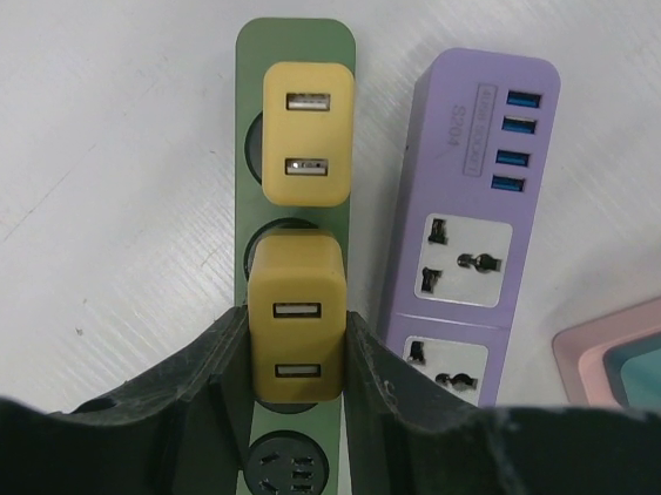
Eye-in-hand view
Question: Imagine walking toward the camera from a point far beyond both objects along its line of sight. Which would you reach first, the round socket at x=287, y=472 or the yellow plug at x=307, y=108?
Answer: the round socket

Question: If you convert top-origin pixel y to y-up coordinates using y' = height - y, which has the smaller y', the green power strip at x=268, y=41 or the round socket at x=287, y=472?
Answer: the round socket

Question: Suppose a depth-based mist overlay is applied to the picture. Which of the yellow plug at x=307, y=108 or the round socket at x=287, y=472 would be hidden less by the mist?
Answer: the yellow plug

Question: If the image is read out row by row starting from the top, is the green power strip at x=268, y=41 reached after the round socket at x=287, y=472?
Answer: no

